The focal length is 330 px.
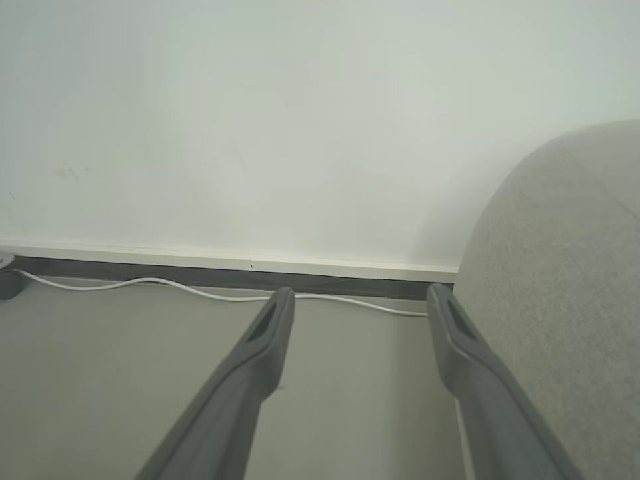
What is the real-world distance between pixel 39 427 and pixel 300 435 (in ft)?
1.086

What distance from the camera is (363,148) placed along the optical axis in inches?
16.66

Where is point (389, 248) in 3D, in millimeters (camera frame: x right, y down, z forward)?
(109, 13, 511)

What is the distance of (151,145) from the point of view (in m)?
0.479

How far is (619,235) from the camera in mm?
136

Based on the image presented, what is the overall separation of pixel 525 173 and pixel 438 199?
208 mm

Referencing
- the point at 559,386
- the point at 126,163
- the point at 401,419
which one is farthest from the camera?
the point at 126,163

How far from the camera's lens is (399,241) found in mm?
500

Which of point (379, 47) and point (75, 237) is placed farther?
point (75, 237)

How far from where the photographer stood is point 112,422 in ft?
1.373

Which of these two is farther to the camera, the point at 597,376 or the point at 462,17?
the point at 462,17

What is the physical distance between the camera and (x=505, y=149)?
1.276ft

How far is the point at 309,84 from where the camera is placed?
0.392 meters

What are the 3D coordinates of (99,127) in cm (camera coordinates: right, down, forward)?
(-29.2, -14.9, 47.6)

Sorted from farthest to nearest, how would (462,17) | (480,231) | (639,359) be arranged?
(462,17) → (480,231) → (639,359)

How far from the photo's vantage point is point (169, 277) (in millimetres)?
615

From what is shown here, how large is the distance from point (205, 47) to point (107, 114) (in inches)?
6.79

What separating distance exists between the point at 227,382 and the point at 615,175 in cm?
21.3

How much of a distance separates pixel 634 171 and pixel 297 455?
0.403 meters

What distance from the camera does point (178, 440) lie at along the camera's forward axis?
0.060 m

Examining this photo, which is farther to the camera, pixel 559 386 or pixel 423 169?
pixel 423 169

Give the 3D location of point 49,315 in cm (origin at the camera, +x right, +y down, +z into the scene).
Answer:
(-45.7, 12.8, 58.5)

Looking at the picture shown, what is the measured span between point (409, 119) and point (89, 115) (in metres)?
0.414
